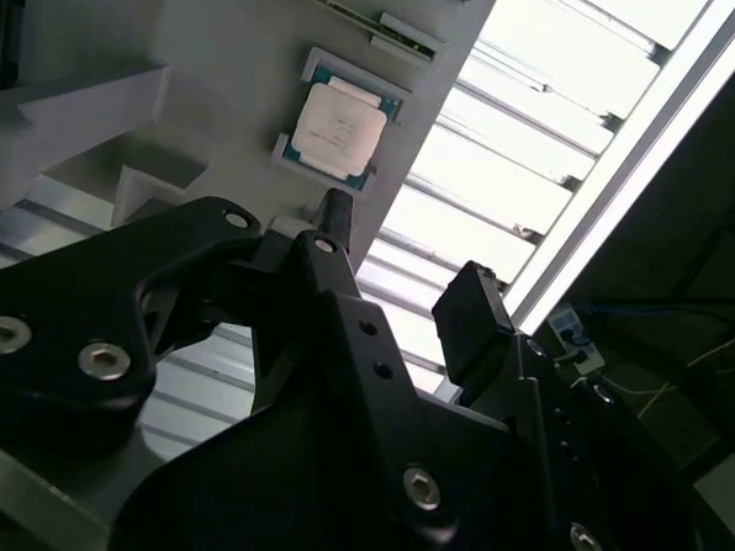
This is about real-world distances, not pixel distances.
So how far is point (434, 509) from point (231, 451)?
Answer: 2.7 cm
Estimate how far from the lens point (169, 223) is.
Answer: 9.5 cm
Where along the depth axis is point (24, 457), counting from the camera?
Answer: 5.6 cm
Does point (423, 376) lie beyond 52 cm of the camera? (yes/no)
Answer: no
